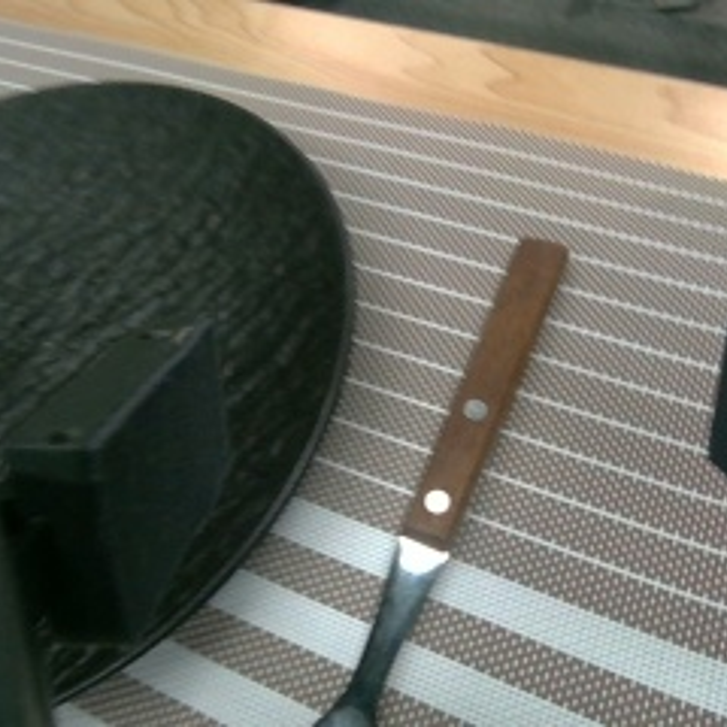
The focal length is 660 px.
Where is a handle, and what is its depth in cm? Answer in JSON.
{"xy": [498, 358], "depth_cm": 18.5}
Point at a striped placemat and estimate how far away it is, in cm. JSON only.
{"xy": [595, 619], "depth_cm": 15.9}
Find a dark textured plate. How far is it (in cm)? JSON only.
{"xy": [95, 210], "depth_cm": 22.2}
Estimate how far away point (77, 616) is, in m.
0.07
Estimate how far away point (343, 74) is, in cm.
29.0
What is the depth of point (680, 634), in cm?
15.6
